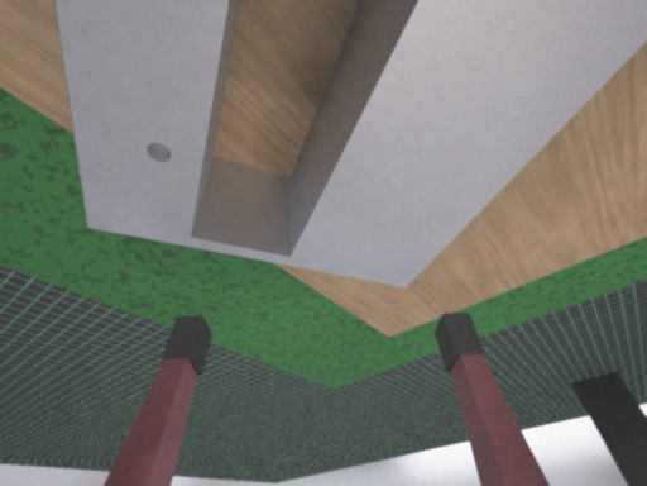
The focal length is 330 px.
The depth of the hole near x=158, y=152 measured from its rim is 0.4 centimetres.
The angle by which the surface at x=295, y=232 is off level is 89°.
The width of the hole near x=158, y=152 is 0.6 centimetres.
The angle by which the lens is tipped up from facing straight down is 48°.
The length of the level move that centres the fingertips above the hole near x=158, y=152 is 7.2 centimetres.
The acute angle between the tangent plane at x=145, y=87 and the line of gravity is 90°.
